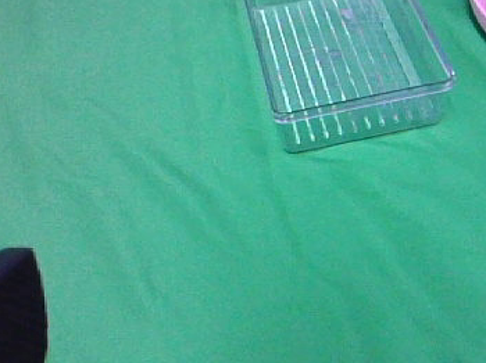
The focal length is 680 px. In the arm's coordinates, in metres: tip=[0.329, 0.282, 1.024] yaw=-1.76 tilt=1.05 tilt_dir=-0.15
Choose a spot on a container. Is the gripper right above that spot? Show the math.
Container: at (354, 64)
Where the gripper would land: below the picture
Offset right in the picture ~ 0.019 m
Offset up in the picture ~ 0.331 m
Picture right, in the arm's axes = (cos(yaw), sin(yaw)) = (cos(-1.76), sin(-1.76)) = (-0.188, -0.982)
Picture up, in the arm's axes = (-sin(yaw), cos(yaw)) = (0.982, -0.188)
Move = offset right * picture right + offset up * picture up = 0.019 * (-0.188, -0.982) + 0.331 * (0.982, -0.188) = (0.321, -0.081) m
Target = tip + move = (0.329, 0.282) + (0.321, -0.081) = (0.650, 0.201) m
Length of the move = sqrt(0.321**2 + (-0.081)**2) = 0.331 m
Lined up (within 0.02 m)? 0.331 >= 0.02, so no
